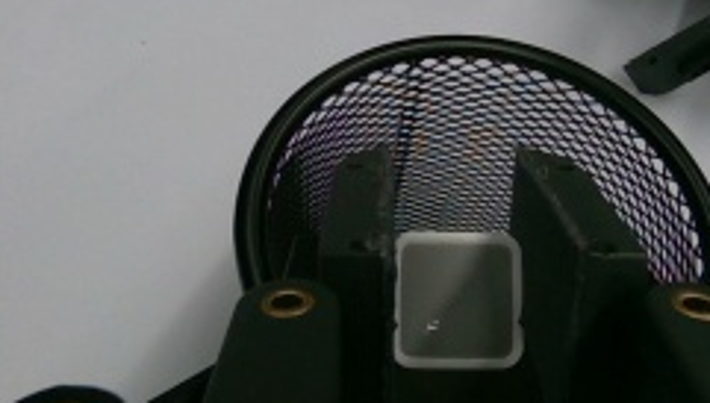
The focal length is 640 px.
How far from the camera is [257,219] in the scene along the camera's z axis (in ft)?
0.309

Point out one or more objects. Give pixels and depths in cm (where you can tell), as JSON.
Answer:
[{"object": "mesh cup", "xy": [481, 122]}, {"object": "white block", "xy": [452, 301], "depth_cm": 9.7}]

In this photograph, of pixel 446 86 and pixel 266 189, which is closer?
pixel 266 189

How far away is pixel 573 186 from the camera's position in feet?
0.298

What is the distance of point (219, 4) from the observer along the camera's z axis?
0.928 feet

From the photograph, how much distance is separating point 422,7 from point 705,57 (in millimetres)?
121

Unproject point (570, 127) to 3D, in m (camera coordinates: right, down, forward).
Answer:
(0.049, -0.017, 0.142)

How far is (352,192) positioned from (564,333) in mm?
35

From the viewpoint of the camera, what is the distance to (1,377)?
0.196 metres

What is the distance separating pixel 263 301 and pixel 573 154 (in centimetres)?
9.7

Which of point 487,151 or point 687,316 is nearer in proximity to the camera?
point 687,316

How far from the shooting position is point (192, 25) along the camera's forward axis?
27.6cm

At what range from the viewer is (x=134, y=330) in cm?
20.5

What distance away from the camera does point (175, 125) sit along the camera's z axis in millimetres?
247

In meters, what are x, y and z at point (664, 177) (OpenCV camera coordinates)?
(0.063, -0.005, 0.126)

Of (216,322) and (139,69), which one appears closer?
(216,322)

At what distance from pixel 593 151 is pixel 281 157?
7.5 cm

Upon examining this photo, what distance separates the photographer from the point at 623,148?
5.26 inches
